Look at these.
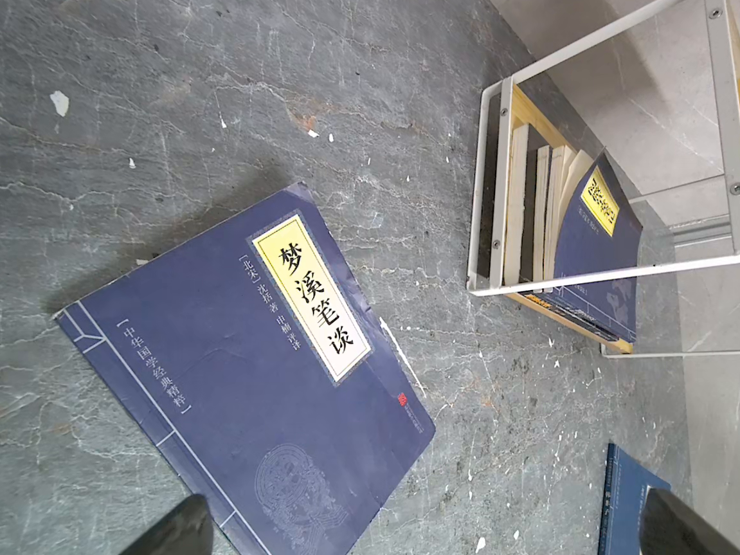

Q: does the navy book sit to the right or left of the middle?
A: Left
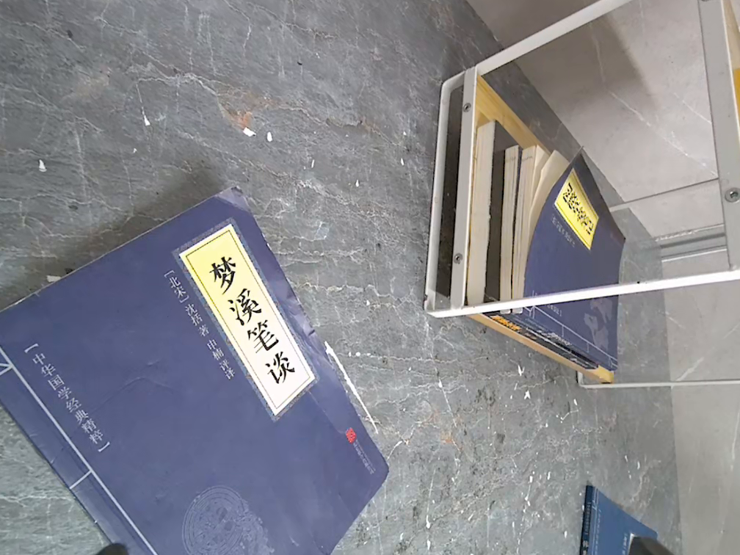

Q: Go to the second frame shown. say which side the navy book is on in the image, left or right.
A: Left
